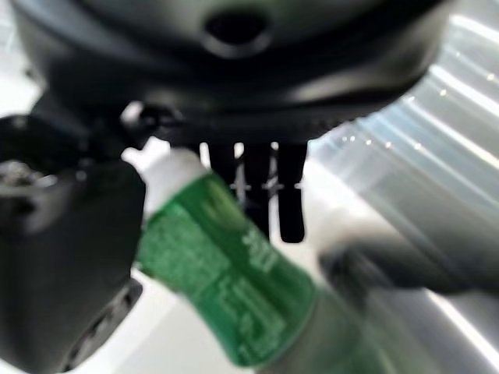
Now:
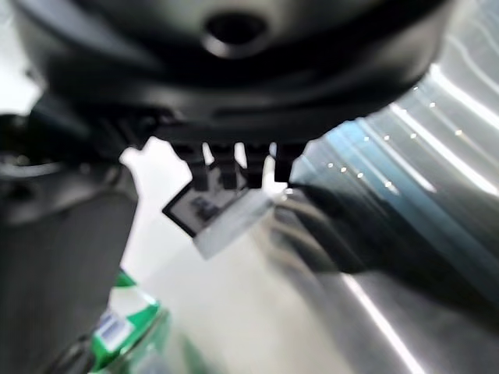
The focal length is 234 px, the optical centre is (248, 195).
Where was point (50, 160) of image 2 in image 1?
on the gripper
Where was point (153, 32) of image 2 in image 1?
on the gripper
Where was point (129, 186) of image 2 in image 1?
on the gripper
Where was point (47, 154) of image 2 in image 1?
on the gripper
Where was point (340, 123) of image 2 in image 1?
on the gripper
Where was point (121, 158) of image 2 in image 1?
on the gripper
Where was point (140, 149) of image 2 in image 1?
on the gripper
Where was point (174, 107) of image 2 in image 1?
on the gripper
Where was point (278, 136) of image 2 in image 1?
on the gripper
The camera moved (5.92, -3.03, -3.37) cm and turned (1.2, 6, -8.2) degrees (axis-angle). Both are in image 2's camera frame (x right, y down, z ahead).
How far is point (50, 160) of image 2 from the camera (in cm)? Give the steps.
Same point in image 1: it moves with the camera, so can't triangulate
Depth by eye ≈ 6.3 cm
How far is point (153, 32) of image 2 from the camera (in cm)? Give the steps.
Same point in image 1: it moves with the camera, so can't triangulate
Depth by eye ≈ 4.2 cm
